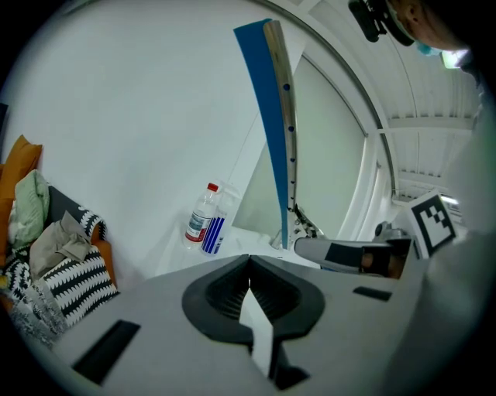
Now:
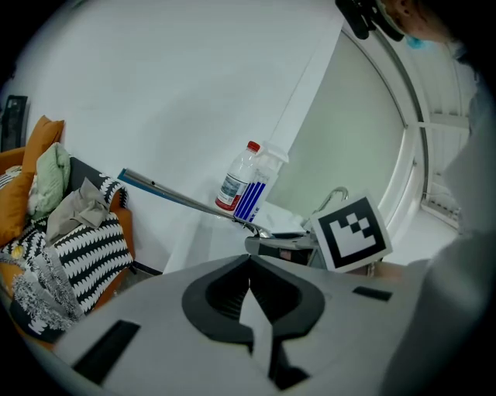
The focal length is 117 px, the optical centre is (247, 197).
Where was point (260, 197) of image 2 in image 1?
[221, 230]
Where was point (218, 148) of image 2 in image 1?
[186, 184]
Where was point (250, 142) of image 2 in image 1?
[210, 184]
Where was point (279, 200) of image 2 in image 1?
[247, 223]
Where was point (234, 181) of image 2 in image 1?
[198, 218]
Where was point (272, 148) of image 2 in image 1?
[228, 188]
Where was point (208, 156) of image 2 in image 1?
[177, 192]
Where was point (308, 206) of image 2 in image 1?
[274, 225]
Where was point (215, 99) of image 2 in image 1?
[181, 140]
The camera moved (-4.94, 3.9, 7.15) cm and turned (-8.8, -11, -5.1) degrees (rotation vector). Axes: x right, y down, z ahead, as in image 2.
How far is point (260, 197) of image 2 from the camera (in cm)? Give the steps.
Same point in image 1: (221, 230)
Lens distortion: small
Without the rotation = (221, 230) rotated by (8.8, 11, 5.1) degrees = (242, 209)
Parallax in x = 242 - 260 = -18 px
Pixels from centre = 242 - 247 = -5 px
Depth = (focal length · move right - pixels from centre · move ahead) / parallax = (117 · (-4.94) - (-5) · 7.15) / (-18) = (-577.98 - (-35.75)) / (-18) = -542.23 / (-18) = 30.1 cm
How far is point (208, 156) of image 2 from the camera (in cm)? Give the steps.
Same point in image 1: (177, 192)
Lens distortion: too large to triangulate
Depth ≈ 42.7 cm
